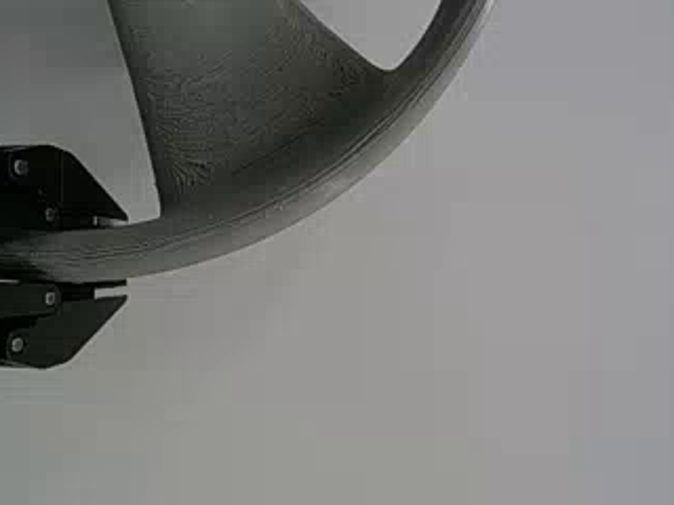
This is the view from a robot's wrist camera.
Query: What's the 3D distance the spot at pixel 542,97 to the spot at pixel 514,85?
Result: 1.8 cm
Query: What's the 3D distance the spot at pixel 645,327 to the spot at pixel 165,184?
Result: 28.0 cm
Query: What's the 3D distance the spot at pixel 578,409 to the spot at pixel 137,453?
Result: 25.6 cm
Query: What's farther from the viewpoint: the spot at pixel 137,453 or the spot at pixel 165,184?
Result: The spot at pixel 137,453
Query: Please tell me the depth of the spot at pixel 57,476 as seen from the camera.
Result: 24.7 cm
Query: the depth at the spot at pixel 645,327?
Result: 27.5 cm
